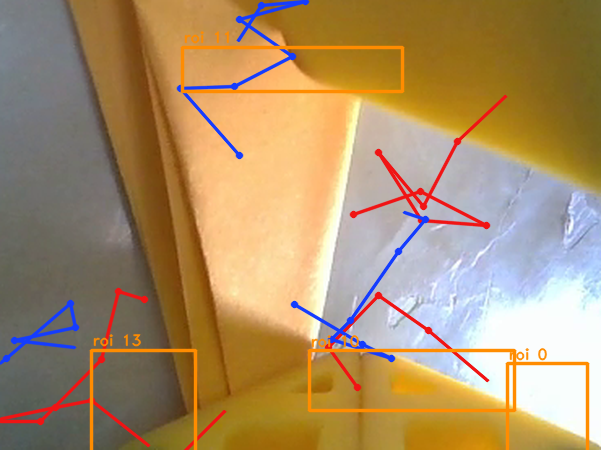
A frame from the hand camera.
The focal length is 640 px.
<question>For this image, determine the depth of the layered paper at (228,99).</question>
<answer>7.3 centimeters.</answer>
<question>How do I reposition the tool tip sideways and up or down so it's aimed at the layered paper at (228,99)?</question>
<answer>Left: 1.5 centimeters, up: 4.5 centimeters.</answer>
